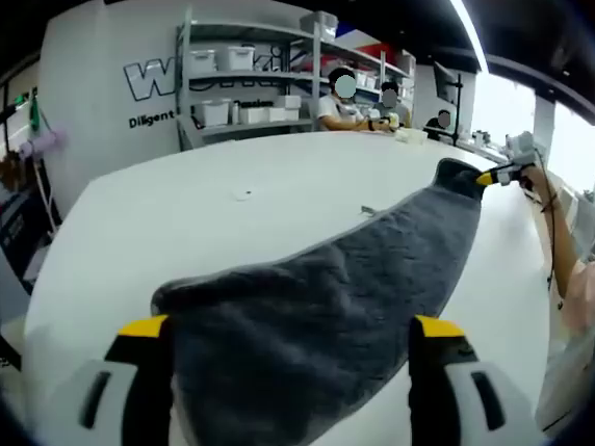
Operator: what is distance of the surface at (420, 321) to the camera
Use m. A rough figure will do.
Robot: 0.09m.
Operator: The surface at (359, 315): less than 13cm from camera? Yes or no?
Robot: No.
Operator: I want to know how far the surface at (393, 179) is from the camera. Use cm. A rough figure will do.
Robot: 53cm.
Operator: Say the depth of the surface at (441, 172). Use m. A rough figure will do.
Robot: 0.44m.
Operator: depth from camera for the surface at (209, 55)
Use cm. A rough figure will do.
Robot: 144cm.
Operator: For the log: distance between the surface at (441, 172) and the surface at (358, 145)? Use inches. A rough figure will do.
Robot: 20in.
